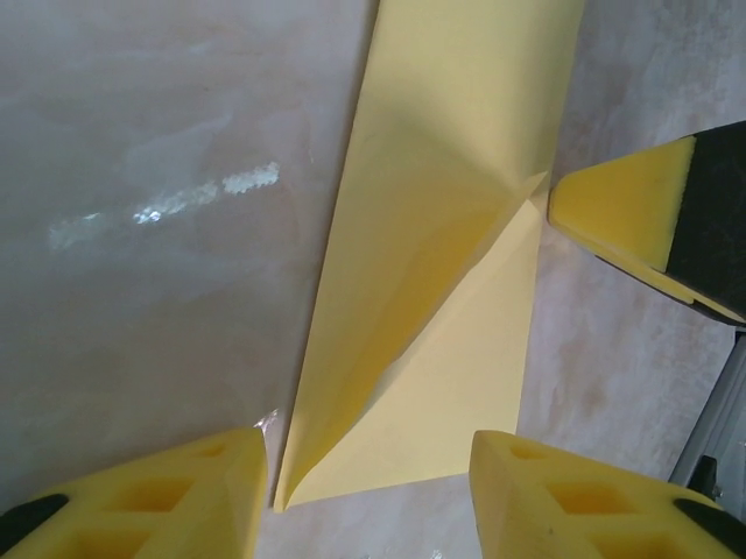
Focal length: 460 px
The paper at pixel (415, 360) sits 3.9 cm from the gripper's fingertips.
